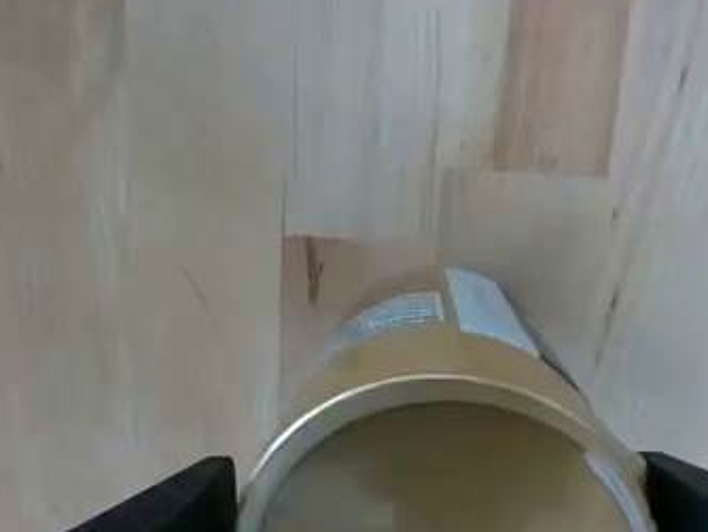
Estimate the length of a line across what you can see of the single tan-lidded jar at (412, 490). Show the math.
True span ~ 5.3 cm
Edge pixels: (249, 483), (645, 501)
Span in pixels = sqrt((645 - 249)**2 + (501 - 483)**2) = 396 px
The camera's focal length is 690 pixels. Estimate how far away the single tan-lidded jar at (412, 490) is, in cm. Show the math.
Depth = focal length * true span / span in pixels = 690 * 5.3 / 396 = 9.2 cm
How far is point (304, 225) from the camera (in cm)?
19.4
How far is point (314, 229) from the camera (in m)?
0.193
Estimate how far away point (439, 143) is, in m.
0.184
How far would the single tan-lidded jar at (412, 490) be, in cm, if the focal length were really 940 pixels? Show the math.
Depth = focal length * true span / span in pixels = 940 * 5.3 / 396 = 12.6 cm
